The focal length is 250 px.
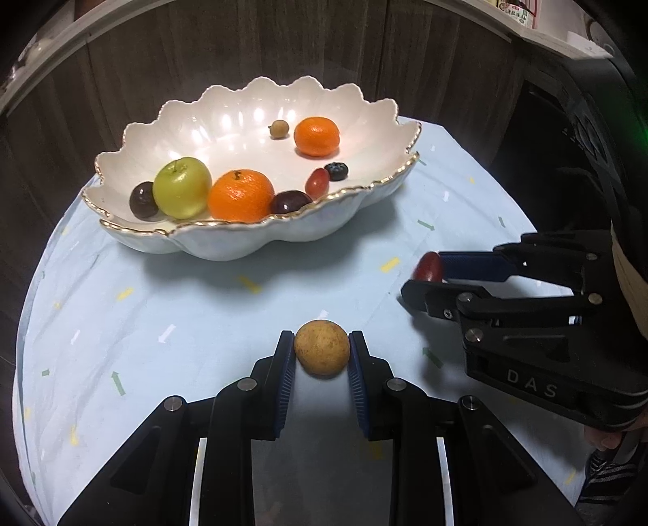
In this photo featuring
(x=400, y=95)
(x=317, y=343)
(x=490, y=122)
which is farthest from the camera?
(x=490, y=122)

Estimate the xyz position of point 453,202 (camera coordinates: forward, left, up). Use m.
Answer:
(0.210, -0.129, 0.071)

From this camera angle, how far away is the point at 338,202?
0.11m

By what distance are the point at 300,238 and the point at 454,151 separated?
272 mm

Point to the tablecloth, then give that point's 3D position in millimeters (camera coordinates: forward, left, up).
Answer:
(141, 307), at (138, 122, -22)

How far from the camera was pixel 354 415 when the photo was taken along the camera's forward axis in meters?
0.11

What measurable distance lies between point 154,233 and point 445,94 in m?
0.64

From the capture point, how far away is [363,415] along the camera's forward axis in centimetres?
7.5

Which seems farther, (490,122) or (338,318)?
(490,122)

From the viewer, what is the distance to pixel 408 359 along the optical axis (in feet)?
0.42

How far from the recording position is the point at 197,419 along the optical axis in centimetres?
6.5

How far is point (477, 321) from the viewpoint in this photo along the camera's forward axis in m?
0.09

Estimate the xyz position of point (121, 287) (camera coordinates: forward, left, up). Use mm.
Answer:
(144, 150, -9)

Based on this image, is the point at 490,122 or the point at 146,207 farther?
the point at 490,122

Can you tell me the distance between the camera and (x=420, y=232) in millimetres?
185

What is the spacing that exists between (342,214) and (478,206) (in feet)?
0.57

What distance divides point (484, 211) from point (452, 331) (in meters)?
0.14

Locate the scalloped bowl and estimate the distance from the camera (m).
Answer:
(211, 105), 0.235 m

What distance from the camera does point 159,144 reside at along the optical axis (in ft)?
0.67
